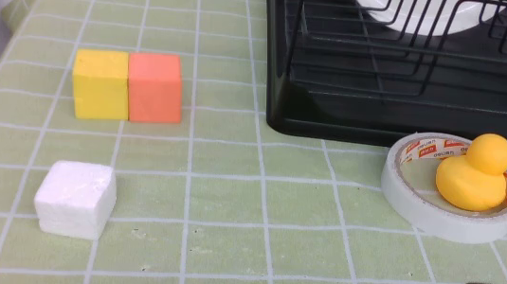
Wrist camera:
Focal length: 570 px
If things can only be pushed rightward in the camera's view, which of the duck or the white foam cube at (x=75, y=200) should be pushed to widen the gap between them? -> the duck
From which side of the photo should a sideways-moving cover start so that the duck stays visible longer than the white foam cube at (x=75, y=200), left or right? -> left
